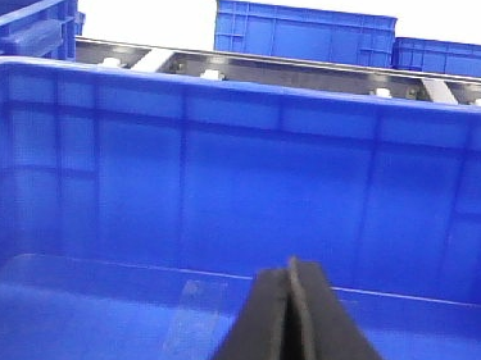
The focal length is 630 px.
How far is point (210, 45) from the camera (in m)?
1.54
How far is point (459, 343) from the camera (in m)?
0.46
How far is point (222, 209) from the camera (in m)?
0.48
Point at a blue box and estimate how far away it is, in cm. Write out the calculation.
Pixel: (248, 27)
Edges: (216, 24), (393, 43)
Size in pixels = sqrt((393 - 216)**2 + (43 - 24)**2) = 178 px
Actual size ~ 42.4 cm
Distance = focal length * actual size / size in pixels = 630 * 42.4 / 178 = 150.1 cm
